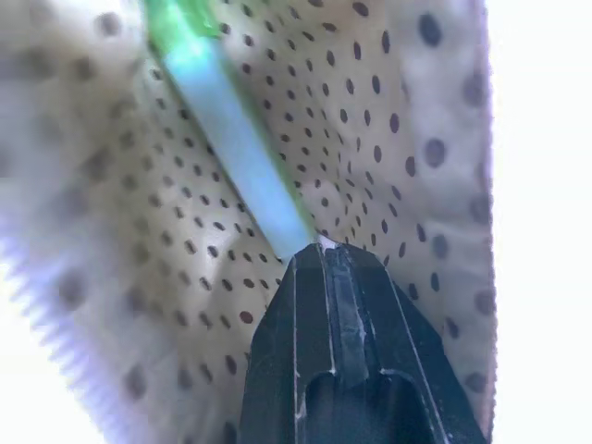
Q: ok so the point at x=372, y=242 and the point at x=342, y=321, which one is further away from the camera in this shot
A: The point at x=372, y=242.
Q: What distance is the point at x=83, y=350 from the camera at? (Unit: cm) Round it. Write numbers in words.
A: Nine centimetres.
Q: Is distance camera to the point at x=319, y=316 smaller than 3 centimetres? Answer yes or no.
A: No.
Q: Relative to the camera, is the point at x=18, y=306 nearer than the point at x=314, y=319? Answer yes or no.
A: No.
